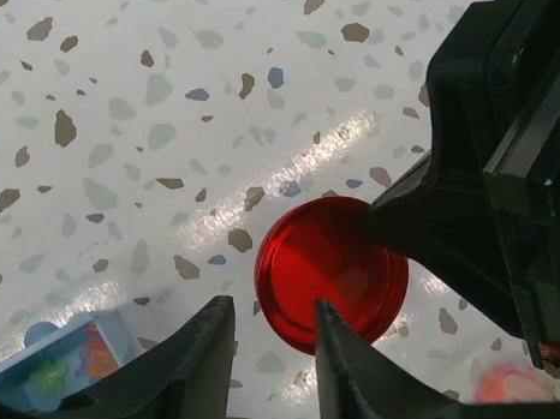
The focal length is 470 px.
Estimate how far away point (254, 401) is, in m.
0.31
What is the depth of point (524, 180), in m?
0.07
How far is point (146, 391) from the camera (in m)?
0.07
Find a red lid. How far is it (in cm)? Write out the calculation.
Location: (316, 256)
Endpoints: (283, 216), (374, 340)
Size in pixels = sqrt((374 - 283)^2 + (340 - 216)^2) = 154 px
Physical size: about 6.5 cm
Depth = focal length * physical size / size in pixels = 470 * 6.5 / 154 = 19.8 cm
